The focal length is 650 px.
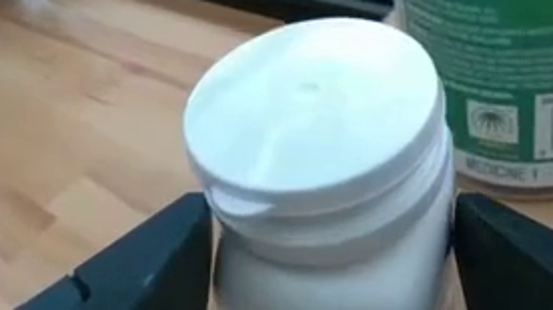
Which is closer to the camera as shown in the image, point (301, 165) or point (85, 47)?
point (301, 165)

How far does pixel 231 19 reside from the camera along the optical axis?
365 mm

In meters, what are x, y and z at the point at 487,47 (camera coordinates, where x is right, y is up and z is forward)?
(0.046, 0.024, 0.140)

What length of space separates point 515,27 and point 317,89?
0.061 metres

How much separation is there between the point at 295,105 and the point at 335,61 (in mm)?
11

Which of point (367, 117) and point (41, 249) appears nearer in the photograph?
point (367, 117)

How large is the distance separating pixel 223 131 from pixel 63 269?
19.0 cm

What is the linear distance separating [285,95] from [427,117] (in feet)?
0.069

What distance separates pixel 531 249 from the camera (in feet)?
0.272

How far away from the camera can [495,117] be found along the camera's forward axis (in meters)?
0.154

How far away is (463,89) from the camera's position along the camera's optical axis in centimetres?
15.3

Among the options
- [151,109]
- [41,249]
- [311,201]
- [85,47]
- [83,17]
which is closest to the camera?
[311,201]

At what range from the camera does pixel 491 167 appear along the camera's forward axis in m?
0.167

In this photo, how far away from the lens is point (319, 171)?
0.086 metres

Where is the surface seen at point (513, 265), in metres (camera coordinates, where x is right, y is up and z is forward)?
(0.031, -0.014, 0.086)

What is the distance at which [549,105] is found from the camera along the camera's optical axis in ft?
0.482

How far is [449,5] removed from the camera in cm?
13.9
